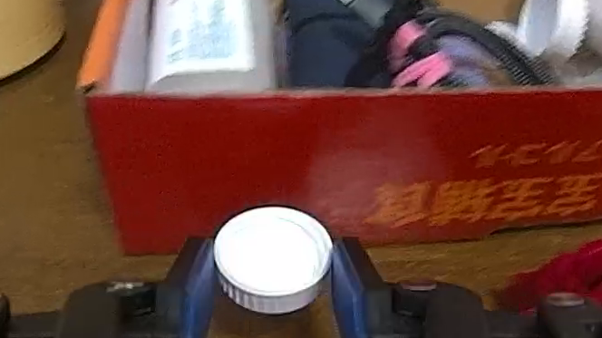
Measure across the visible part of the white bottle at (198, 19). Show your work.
Physical span ≈ 4.5 cm
Edge pixels: (149, 19), (275, 19)
Span in pixels = 275 - 149 = 126 px
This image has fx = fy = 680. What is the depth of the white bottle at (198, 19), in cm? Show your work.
Distance from the camera = focal length × physical span / span in pixels = 680 × 4.5 / 126 = 24.3 cm
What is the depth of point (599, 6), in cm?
27.5
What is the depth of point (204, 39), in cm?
21.9
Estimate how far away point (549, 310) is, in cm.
9.4
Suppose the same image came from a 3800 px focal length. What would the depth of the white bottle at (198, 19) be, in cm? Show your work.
Distance from the camera = focal length × physical span / span in pixels = 3800 × 4.5 / 126 = 135.7 cm
